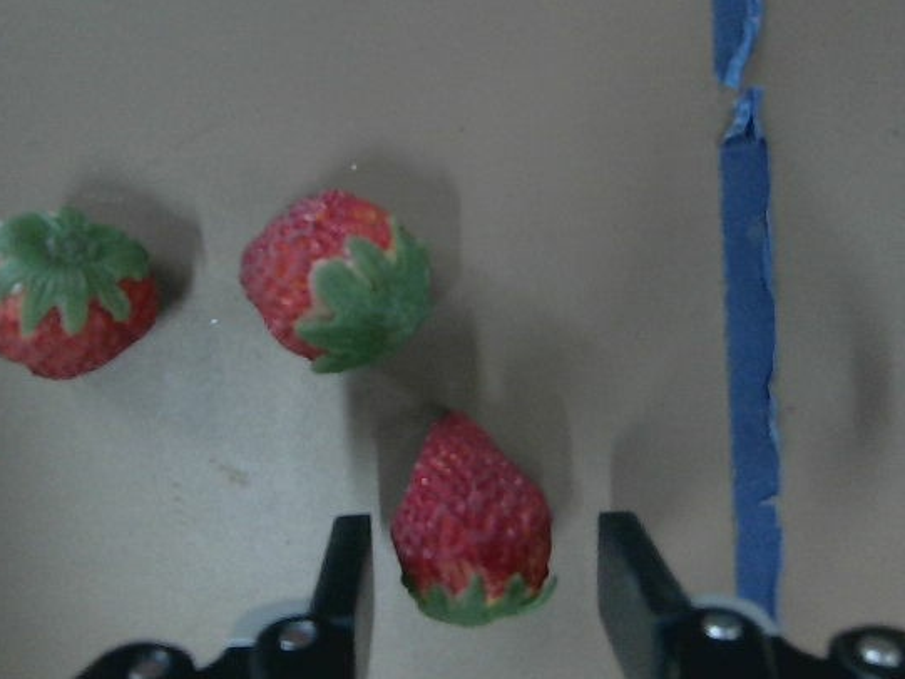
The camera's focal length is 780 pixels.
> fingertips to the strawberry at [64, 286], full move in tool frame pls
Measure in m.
left: 0.077, up: 0.058 and back: 0.015
